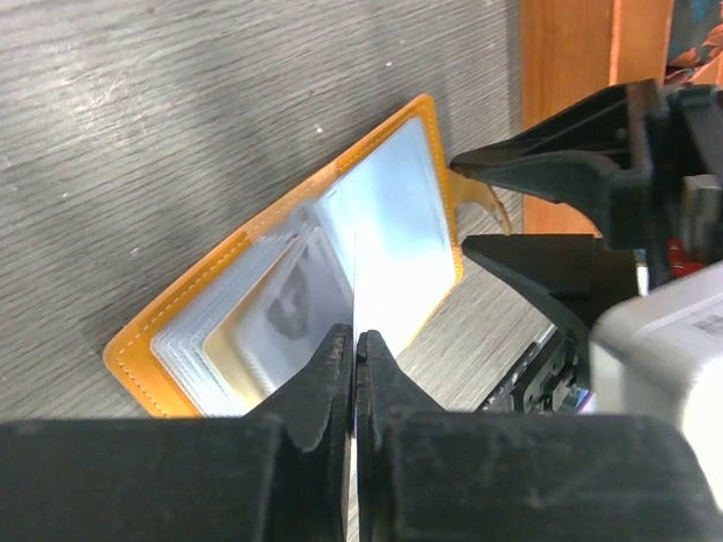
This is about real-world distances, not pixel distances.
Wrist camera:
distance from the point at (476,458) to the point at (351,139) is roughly 17 centimetres
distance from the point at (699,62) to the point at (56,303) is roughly 38 centimetres
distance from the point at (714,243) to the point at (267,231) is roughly 13 centimetres
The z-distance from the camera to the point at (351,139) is 19 centimetres.
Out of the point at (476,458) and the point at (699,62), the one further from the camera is the point at (699,62).
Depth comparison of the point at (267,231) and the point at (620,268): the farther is the point at (620,268).
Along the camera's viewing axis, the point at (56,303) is 13 centimetres out.
